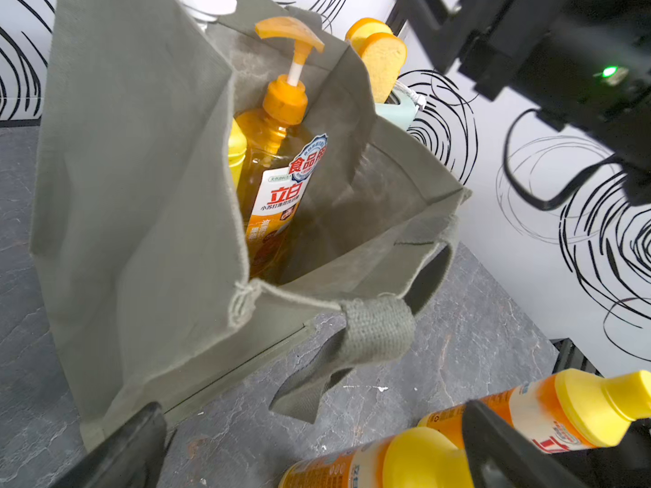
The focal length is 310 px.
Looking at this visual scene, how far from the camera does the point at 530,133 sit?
24.10 inches

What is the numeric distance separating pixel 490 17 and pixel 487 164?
0.607m

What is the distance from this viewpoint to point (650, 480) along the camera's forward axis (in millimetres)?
334

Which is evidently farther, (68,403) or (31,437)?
(68,403)

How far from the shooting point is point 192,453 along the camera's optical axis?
280 millimetres

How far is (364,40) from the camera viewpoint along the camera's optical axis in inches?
17.27

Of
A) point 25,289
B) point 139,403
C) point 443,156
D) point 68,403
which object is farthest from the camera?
point 443,156

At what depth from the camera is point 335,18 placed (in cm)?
62.0

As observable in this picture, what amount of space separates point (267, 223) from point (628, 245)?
2.140 ft

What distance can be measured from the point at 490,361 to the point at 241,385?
0.418 m

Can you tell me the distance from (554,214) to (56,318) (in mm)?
795

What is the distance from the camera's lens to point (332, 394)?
37.2cm

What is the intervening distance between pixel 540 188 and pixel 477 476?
26.90 inches

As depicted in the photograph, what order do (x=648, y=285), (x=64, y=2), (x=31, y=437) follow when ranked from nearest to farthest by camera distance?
(x=64, y=2) → (x=31, y=437) → (x=648, y=285)

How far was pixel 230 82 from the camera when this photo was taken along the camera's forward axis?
0.098m

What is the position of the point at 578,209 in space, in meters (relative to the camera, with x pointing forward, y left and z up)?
(0.598, -0.477, 0.061)

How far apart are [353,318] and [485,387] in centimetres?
46.9

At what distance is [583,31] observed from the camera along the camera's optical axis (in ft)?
0.497

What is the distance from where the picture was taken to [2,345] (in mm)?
258

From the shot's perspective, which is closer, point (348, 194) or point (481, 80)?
point (481, 80)

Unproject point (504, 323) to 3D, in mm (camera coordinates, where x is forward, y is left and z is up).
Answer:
(605, -343, -143)

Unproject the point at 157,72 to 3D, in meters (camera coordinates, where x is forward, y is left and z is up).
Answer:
(0.116, 0.066, 0.063)

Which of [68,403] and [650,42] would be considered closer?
[650,42]
